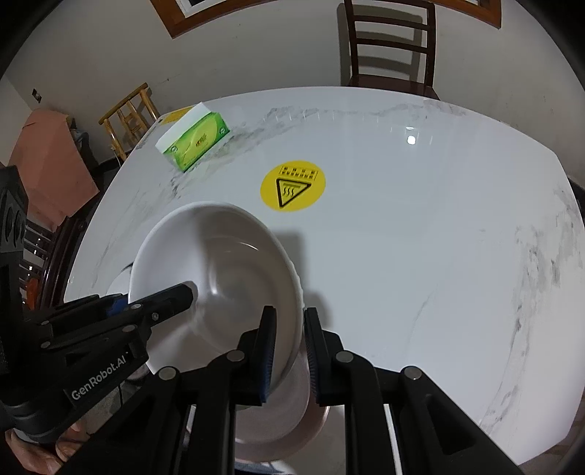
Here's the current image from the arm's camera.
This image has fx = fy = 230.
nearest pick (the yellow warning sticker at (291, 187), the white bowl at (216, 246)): The white bowl
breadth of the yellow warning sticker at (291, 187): 9.8 centimetres
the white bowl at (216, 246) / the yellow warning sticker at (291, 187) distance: 20.1 centimetres
